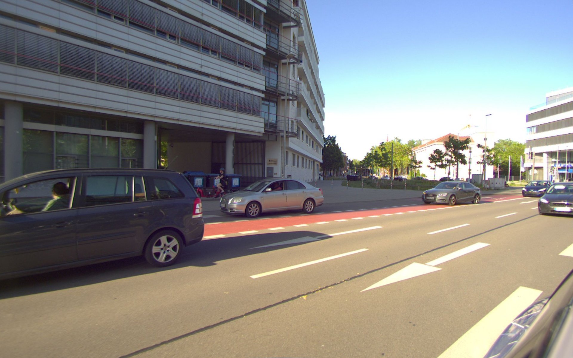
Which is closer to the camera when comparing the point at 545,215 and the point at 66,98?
the point at 545,215

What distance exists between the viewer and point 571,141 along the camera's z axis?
70539 millimetres

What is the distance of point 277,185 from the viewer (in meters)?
12.3

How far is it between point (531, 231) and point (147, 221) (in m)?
10.1

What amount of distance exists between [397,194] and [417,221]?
15.2m

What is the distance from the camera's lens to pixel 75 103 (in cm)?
1437

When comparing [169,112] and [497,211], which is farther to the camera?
[169,112]

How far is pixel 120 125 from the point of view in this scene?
17032mm

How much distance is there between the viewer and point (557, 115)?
75015 mm

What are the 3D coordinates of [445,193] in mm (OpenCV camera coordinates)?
(9575, 1022, 17474)

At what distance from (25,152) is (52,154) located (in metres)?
1.02

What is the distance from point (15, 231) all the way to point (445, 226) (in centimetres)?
1037

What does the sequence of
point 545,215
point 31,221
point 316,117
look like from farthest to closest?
point 316,117
point 545,215
point 31,221

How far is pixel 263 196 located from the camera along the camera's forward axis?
11.4 meters

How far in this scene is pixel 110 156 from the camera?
659 inches

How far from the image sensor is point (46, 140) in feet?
48.4

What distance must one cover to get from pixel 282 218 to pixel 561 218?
10.8 metres

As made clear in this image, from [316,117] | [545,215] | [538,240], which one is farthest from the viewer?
[316,117]

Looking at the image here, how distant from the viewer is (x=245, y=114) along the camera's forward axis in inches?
871

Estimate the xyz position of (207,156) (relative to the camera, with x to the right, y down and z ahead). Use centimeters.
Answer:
(-747, -186, 2956)

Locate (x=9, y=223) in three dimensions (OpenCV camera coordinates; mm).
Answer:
(-3464, 592, 3763)

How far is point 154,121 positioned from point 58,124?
4.59 m

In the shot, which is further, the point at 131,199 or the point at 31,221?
the point at 131,199
